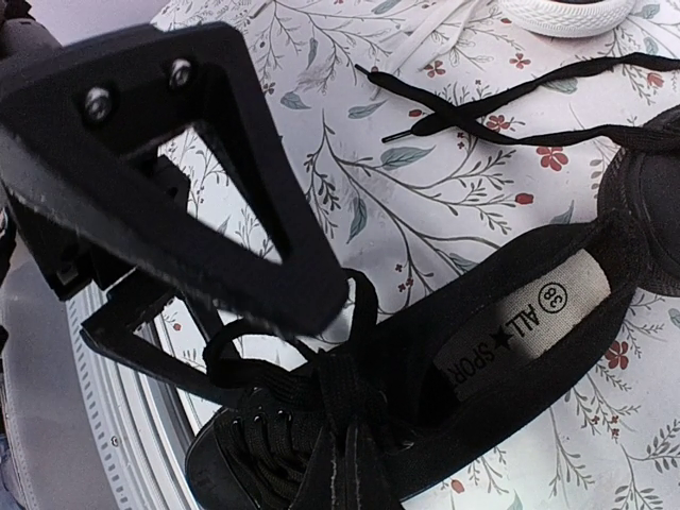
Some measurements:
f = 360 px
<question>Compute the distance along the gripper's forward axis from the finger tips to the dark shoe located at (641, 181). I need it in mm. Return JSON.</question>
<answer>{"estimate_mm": 44}</answer>
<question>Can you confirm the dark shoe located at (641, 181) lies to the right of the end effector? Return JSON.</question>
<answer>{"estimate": true}</answer>
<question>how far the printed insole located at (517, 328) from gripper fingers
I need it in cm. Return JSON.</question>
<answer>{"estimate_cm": 8.8}</answer>
